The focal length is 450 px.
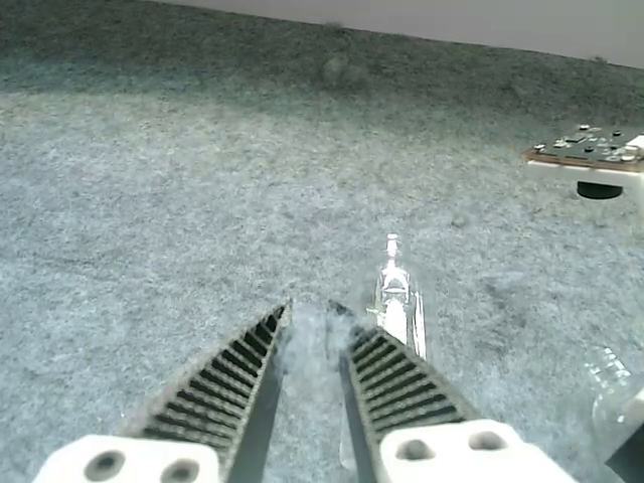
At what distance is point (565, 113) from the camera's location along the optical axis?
368 mm

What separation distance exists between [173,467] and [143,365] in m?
0.157

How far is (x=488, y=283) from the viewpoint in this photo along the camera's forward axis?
258 millimetres

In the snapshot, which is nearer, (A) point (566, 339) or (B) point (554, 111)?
(A) point (566, 339)

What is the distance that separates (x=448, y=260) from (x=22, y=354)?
224mm

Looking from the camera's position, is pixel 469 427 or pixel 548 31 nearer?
pixel 469 427

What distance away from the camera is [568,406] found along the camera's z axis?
0.217 meters

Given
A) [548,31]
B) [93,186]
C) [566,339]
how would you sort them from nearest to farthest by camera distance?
[566,339], [93,186], [548,31]

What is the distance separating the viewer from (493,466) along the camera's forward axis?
7.0 centimetres

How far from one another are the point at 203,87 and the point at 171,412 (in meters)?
0.312

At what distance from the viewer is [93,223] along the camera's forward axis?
262mm

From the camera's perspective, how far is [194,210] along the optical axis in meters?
0.274

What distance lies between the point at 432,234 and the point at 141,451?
0.229 meters

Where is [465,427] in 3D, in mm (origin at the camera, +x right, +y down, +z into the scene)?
(25, 32, 78)

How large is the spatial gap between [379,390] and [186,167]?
0.781 feet

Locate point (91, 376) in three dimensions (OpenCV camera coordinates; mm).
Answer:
(-105, 63, 208)

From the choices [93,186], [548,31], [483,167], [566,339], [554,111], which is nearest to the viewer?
[566,339]

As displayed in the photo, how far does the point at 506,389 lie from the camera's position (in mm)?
220

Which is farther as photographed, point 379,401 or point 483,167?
point 483,167

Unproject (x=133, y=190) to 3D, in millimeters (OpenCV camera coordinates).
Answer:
(-116, -30, 280)

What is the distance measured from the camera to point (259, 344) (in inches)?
4.40

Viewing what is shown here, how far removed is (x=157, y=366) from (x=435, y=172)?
21.1 centimetres

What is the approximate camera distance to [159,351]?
218 millimetres
